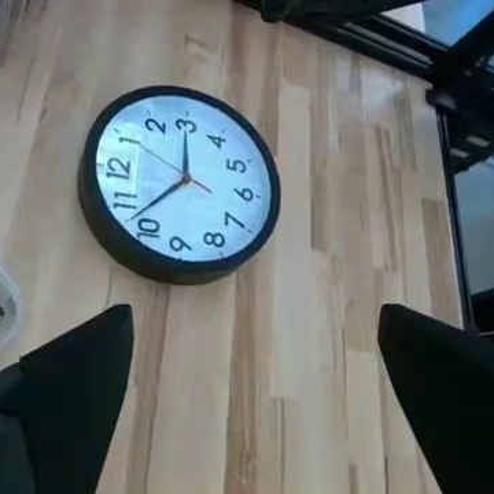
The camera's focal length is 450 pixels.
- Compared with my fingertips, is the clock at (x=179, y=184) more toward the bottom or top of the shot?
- Top.
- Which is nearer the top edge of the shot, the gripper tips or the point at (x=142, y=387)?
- The gripper tips.
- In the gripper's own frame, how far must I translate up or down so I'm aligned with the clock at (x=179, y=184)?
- Down by 3.4 centimeters.
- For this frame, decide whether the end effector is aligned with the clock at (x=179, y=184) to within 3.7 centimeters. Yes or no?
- no
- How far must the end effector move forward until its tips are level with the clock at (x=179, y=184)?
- Roughly 34.9 centimeters.
